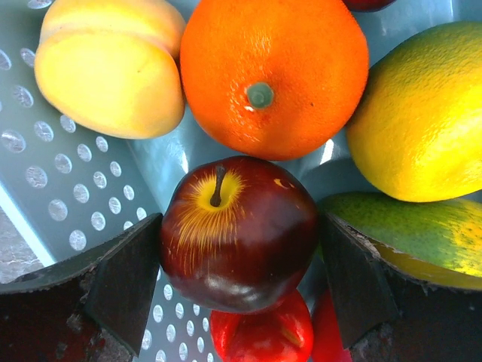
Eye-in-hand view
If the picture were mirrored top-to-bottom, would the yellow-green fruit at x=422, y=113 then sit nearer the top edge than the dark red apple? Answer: no
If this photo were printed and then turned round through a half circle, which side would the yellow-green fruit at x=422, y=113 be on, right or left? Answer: left
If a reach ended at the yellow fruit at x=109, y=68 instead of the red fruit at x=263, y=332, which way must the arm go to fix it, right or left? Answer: right
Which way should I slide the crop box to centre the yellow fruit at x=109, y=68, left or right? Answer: left
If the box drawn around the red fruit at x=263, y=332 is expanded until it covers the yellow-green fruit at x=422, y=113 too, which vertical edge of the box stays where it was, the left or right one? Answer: left
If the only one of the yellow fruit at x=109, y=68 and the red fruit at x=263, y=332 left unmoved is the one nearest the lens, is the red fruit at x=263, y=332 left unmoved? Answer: no
